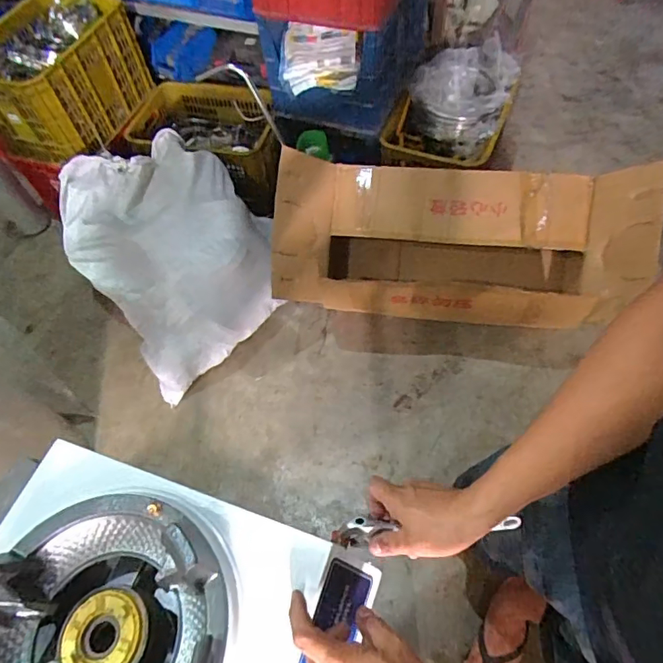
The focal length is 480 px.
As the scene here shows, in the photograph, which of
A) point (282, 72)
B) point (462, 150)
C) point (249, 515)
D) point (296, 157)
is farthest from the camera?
point (462, 150)

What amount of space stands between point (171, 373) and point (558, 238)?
3.887 ft

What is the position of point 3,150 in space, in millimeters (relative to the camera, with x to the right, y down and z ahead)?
(-1216, -673, 1796)

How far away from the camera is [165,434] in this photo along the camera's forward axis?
56.99 inches

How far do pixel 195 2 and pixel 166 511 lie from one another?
165.6cm

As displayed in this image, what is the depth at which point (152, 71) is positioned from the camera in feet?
5.999

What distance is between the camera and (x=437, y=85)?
1755mm

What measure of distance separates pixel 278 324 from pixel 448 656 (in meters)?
1.035

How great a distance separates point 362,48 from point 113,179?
34.24 inches

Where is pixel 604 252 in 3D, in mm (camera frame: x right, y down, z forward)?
(736, -213, 1304)

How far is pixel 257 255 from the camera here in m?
1.429

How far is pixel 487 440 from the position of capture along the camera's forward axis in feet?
4.636

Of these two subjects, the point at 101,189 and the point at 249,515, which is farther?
the point at 101,189

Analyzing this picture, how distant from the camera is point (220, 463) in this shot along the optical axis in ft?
4.622

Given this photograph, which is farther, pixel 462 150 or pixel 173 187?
pixel 462 150

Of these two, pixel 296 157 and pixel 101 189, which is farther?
pixel 101 189

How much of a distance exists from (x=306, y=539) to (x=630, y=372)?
1.095 feet

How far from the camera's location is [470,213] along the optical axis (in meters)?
1.433

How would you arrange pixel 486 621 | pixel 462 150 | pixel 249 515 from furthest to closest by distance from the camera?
pixel 462 150
pixel 486 621
pixel 249 515

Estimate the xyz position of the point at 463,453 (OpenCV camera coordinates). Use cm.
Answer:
(38.5, 35.6, 140.6)

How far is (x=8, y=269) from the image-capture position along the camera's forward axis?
6.143 ft

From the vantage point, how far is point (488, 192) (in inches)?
55.65

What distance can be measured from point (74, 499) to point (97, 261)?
3.683ft
